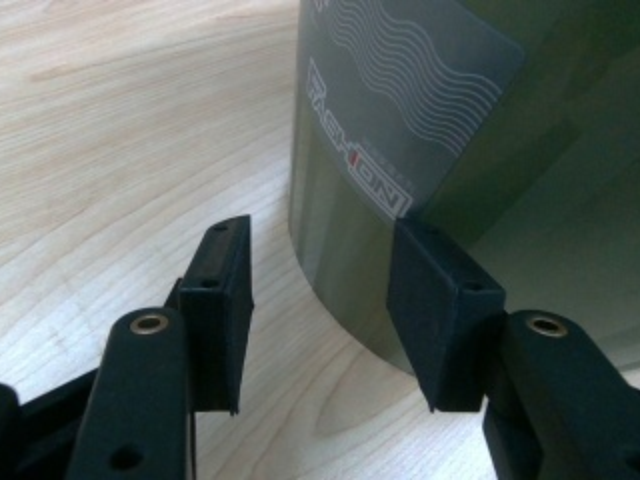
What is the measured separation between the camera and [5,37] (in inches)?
9.00

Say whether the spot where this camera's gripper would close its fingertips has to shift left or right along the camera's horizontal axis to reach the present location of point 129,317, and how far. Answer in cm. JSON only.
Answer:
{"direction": "left", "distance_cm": 3.2}

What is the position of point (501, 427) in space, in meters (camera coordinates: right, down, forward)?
(0.029, 0.030, 0.073)

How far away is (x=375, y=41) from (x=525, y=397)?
0.07m

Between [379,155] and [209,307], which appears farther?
[379,155]

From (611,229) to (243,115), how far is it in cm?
18.1

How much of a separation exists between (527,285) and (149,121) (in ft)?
0.62

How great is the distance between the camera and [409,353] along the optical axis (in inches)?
3.75

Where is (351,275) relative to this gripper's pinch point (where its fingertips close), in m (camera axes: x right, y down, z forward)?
(0.011, 0.005, 0.038)

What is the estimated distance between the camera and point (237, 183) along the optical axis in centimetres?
20.5

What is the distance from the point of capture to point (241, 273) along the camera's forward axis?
0.09 metres

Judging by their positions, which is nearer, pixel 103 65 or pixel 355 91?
pixel 355 91

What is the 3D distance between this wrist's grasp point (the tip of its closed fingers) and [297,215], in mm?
65

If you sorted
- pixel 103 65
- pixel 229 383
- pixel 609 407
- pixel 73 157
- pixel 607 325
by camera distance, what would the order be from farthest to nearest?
pixel 103 65 > pixel 73 157 > pixel 607 325 > pixel 229 383 > pixel 609 407

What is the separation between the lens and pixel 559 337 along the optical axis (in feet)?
0.23

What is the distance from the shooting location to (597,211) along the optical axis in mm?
94

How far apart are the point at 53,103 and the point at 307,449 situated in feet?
0.67

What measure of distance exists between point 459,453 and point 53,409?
5.66 inches

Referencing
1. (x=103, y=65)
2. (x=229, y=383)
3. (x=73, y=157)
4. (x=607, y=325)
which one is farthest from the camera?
(x=103, y=65)

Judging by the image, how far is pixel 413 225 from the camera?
10.0cm

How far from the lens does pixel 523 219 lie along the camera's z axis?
0.10 meters

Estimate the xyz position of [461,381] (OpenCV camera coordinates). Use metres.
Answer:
(0.025, 0.025, 0.081)

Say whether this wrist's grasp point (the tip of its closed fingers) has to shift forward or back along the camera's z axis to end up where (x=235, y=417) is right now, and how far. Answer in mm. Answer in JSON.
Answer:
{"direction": "forward", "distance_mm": 38}

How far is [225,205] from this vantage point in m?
0.20

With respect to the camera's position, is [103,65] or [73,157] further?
[103,65]

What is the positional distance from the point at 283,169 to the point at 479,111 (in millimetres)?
133

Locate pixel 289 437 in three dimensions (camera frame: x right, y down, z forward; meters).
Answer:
(-0.011, 0.069, 0.152)
